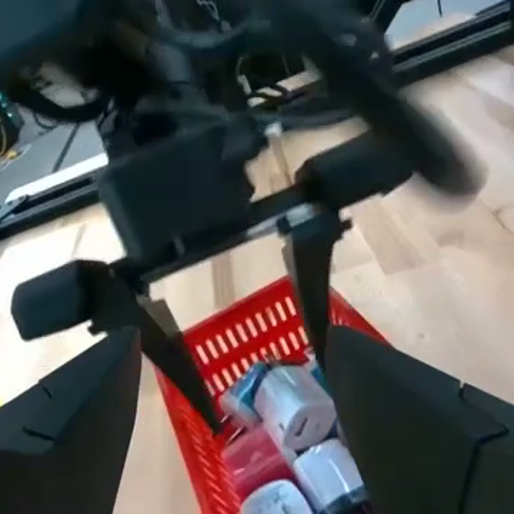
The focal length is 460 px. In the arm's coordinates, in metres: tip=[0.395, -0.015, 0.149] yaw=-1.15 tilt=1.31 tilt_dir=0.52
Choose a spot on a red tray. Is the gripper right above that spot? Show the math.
Red tray: at (254, 330)
Going straight down, the gripper lands: below the picture
Gap right in the picture ≈ -0.022 m
Gap up in the picture ≈ 0.134 m
Picture right, in the arm's axes = (cos(yaw), sin(yaw)) = (cos(-1.15), sin(-1.15)) = (0.408, -0.913)
Picture up, in the arm's axes = (-sin(yaw), cos(yaw)) = (0.913, 0.408)
Move = gap right × picture right + gap up × picture up = -0.022 × (0.408, -0.913) + 0.134 × (0.913, 0.408) = (0.113, 0.075) m
Target = tip + move = (0.395, -0.015) + (0.113, 0.075) = (0.508, 0.060) m
Distance to move = √(0.113² + 0.075²) = 0.136 m
Lined up (within 0.02 m)? 0.136 ≥ 0.02, so no
